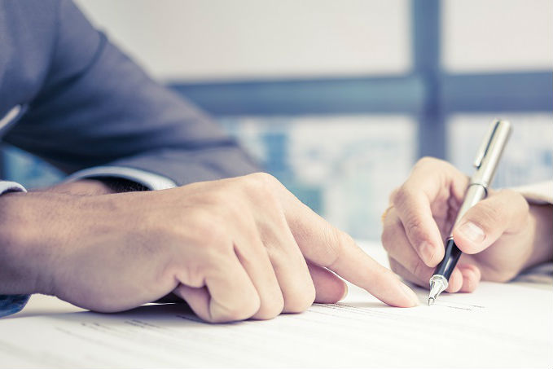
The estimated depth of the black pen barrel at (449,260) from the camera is 49.9 centimeters.
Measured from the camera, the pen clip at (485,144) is 56.7 centimeters away.
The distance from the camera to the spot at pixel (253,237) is 43.4 centimeters.
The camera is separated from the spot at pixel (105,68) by 70.1 centimeters.
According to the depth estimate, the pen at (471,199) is 54.4 centimeters from the camera.
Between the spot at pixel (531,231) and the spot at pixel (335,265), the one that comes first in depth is the spot at pixel (335,265).
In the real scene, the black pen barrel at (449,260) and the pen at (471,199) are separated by 6.2 centimeters, point to point.
